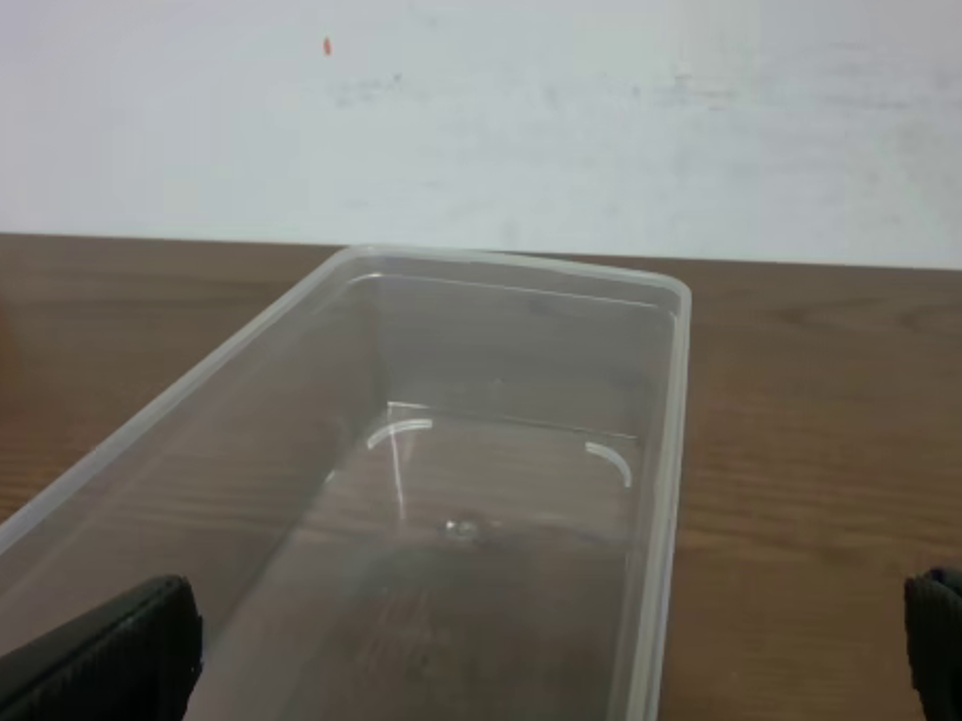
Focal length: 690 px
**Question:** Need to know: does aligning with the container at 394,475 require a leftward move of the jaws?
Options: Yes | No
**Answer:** Yes

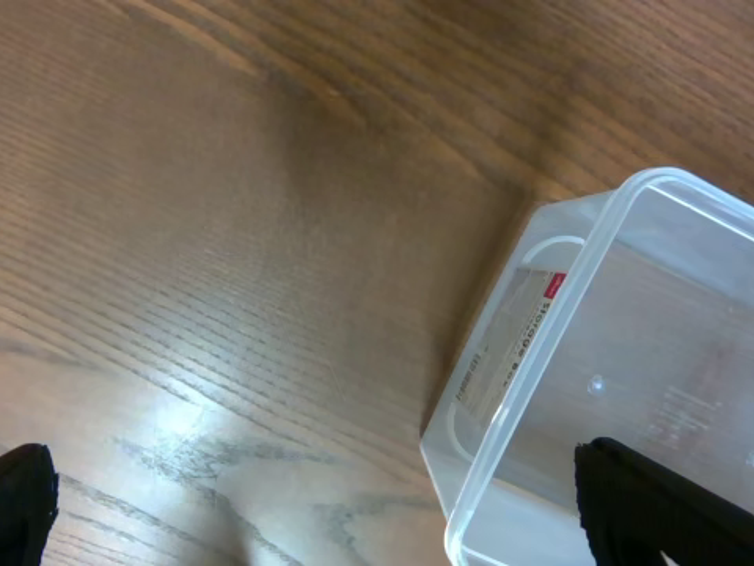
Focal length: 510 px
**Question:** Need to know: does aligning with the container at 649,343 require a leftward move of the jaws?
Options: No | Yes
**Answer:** No

